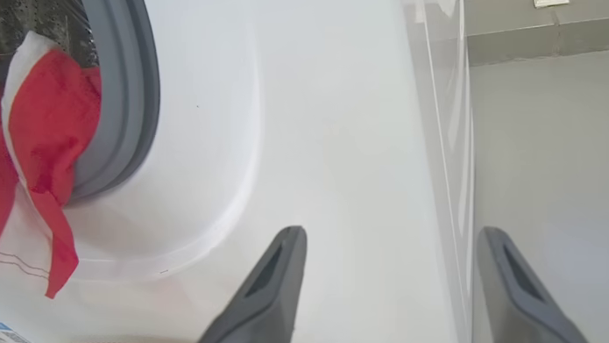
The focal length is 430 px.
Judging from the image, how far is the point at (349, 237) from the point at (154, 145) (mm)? 133 millimetres
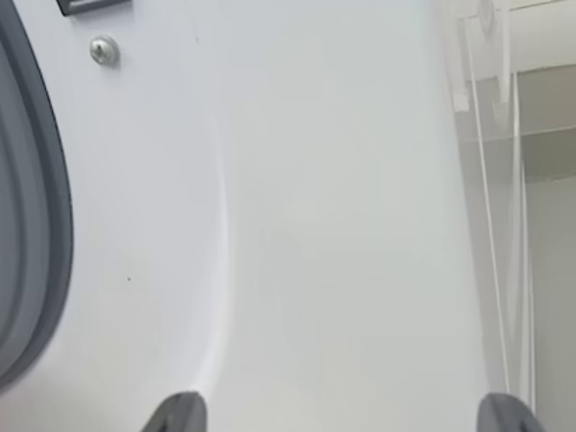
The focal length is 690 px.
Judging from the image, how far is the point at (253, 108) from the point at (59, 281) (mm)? 126 millimetres
